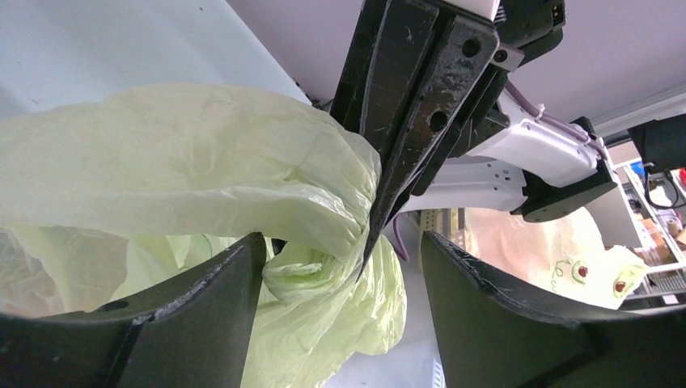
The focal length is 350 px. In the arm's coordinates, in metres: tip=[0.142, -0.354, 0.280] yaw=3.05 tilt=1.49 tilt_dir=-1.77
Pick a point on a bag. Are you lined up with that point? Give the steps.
Bag: pixel (163, 170)
Going straight down, the gripper lands at: (341, 239)
Offset right in the image ≈ -0.067 m
Offset up in the image ≈ 0.013 m
Image right, in the arm's axes = (cos(yaw), sin(yaw)) = (cos(3.05), sin(3.05)) = (-0.996, 0.091)
Image up, in the arm's axes = (-sin(yaw), cos(yaw)) = (-0.091, -0.996)
Move = offset right × image right + offset up × image up = -0.067 × (-0.996, 0.091) + 0.013 × (-0.091, -0.996) = (0.066, -0.019) m
New position = tip + move = (0.142, -0.354) + (0.066, -0.019) = (0.208, -0.373) m
Length of the move = √(0.066² + (-0.019)²) = 0.069 m
Lined up (within 0.02 m)? 0.069 ≥ 0.02, so no
